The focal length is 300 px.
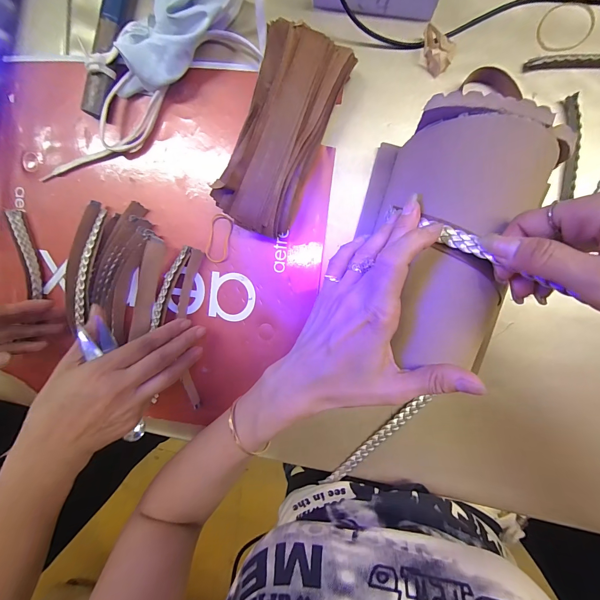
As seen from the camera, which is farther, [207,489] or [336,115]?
[336,115]

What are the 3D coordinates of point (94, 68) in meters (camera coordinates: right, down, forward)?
(-0.213, -0.240, 0.310)

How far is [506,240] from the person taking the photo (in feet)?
0.589

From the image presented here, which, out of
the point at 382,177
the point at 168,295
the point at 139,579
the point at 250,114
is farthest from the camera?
the point at 168,295

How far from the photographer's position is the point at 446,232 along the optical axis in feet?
0.677

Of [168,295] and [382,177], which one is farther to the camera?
[168,295]

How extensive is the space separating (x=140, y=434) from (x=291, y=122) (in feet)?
1.096

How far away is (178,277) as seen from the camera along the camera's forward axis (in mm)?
335

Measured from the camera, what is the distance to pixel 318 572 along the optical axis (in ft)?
0.631

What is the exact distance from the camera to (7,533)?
0.236 metres

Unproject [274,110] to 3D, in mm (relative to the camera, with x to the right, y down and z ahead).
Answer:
(-24, -176, 277)

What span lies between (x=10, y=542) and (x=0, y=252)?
31.7cm

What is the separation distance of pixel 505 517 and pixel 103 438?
0.441m

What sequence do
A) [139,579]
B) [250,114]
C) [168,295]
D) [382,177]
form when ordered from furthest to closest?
[168,295] → [382,177] → [250,114] → [139,579]

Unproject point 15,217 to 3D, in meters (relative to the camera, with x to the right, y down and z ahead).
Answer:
(-0.340, -0.099, 0.357)

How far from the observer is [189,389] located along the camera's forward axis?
0.347 m

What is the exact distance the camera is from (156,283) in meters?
0.344

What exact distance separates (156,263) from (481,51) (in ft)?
1.304

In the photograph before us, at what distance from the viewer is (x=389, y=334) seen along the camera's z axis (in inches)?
7.80

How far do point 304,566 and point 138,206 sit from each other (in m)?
0.361

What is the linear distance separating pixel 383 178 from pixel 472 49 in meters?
0.149

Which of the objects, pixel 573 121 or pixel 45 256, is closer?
pixel 573 121

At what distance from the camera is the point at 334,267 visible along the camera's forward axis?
0.233 metres
